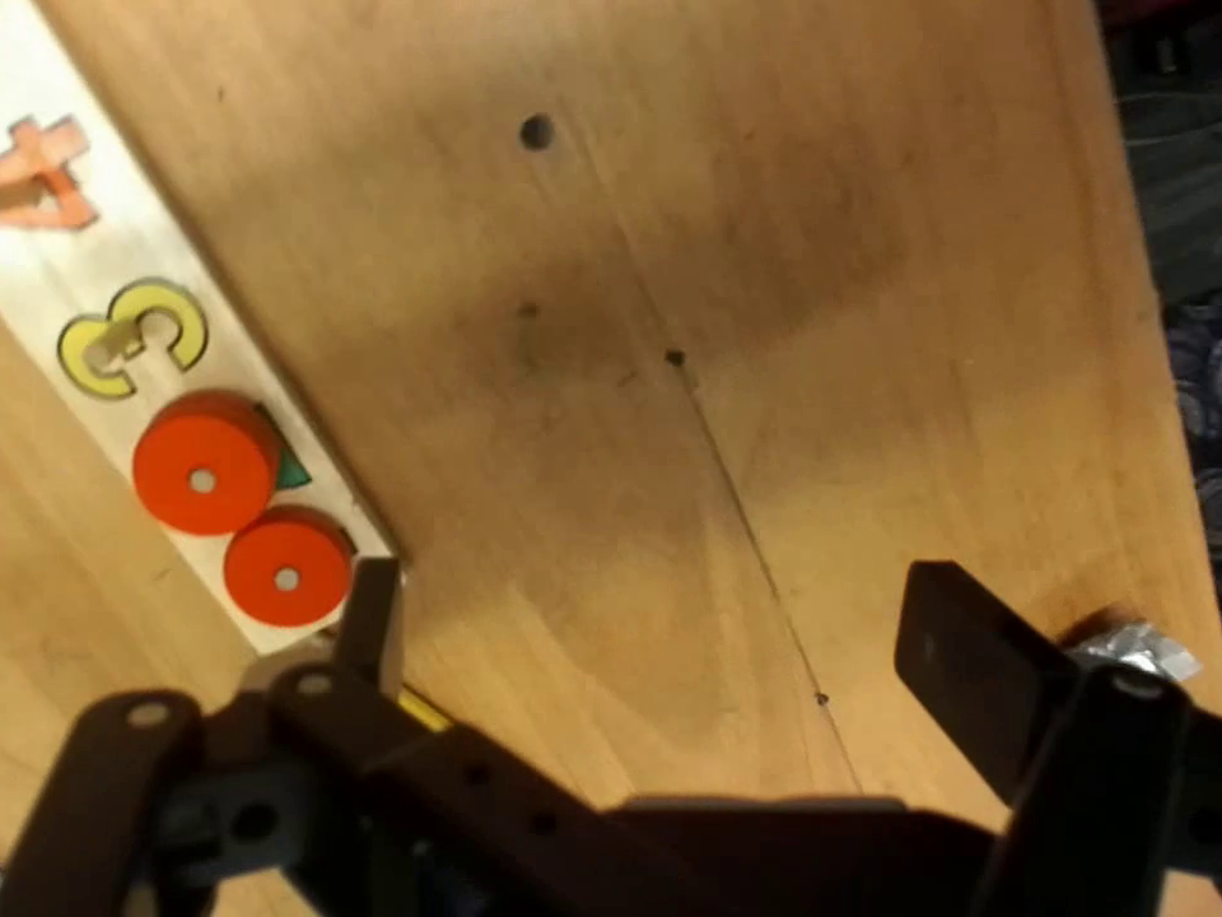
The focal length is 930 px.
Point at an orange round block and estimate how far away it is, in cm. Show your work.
Position in the image: (290, 549)
Edges: (240, 607), (340, 529)
Size in the image = √((340 - 240)² + (607 - 529)²) = 127 px
Actual size ≈ 3.7 cm
Depth = focal length · actual size / size in the image = 930 · 3.7 / 127 = 27.1 cm
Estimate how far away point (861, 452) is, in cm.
30.0
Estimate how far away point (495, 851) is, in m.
0.081
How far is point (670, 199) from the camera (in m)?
0.264
